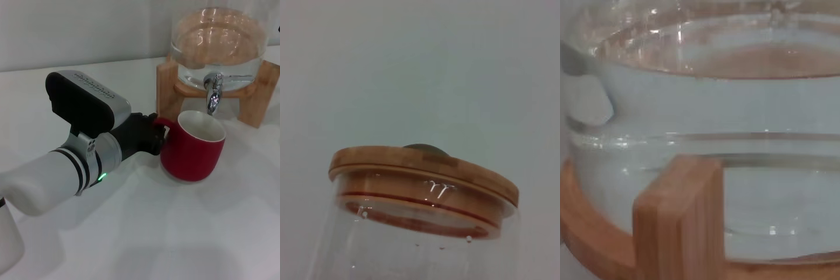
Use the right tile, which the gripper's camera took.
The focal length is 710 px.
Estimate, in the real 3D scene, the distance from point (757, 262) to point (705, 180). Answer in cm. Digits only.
4.4
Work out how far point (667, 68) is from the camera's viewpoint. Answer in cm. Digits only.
21.3
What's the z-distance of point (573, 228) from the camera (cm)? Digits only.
24.6
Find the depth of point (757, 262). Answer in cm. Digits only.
22.2
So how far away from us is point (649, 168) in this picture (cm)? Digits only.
22.3
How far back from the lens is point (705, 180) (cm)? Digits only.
19.1
